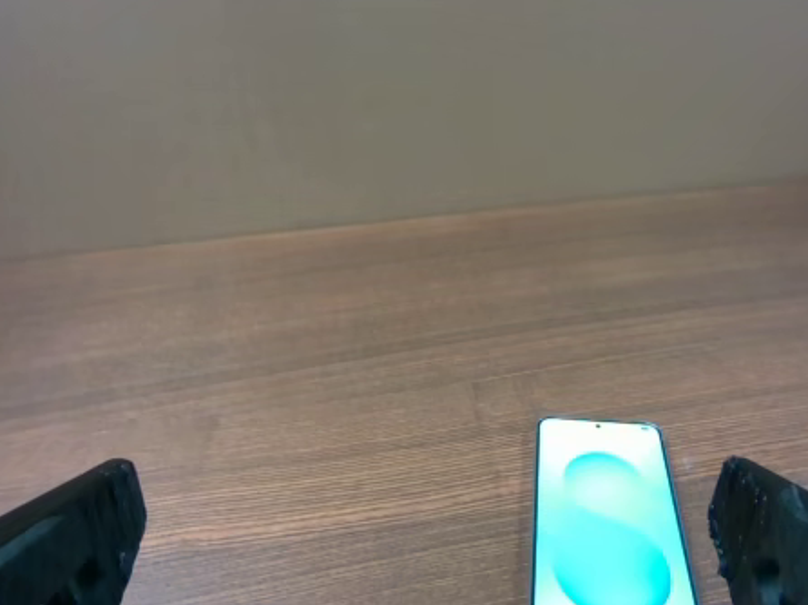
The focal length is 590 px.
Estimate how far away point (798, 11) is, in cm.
59.1
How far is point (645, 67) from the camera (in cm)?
59.8
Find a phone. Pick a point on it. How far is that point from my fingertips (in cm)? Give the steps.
Where the fingertips would meet: pixel (426, 490), depth ≈ 9.5 cm
Phone: pixel (609, 560), depth ≈ 26.4 cm
Ahead = object depth - fingertip depth = 26.4 - 9.5 = 16.9 cm
Right of the fingertips ≈ 8.1 cm
Down from the fingertips ≈ 9.2 cm
Total distance = sqrt(ahead^2 + right^2 + down^2) = sqrt(16.9^2 + 8.1^2 + 9.2^2) = 20.9 cm
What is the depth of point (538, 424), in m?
0.34
